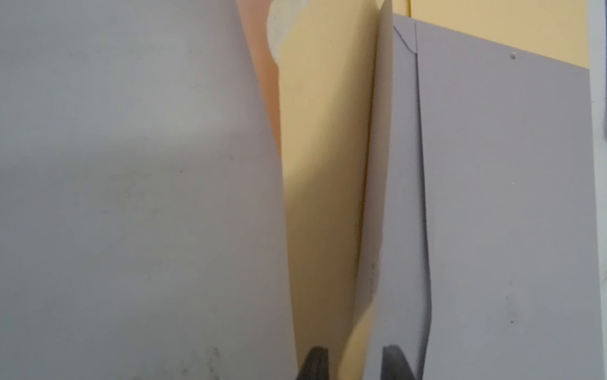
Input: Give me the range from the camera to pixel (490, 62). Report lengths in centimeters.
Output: Approx. 15.3 centimeters.
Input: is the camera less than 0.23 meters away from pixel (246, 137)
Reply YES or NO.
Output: YES.
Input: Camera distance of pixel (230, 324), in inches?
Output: Approx. 5.1 inches.
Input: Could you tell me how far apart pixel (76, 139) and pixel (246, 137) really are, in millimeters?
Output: Approx. 54 millimeters.
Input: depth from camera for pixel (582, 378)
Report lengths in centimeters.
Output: Approx. 14.2 centimeters.
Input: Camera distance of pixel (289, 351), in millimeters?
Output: Approx. 131 millimeters.
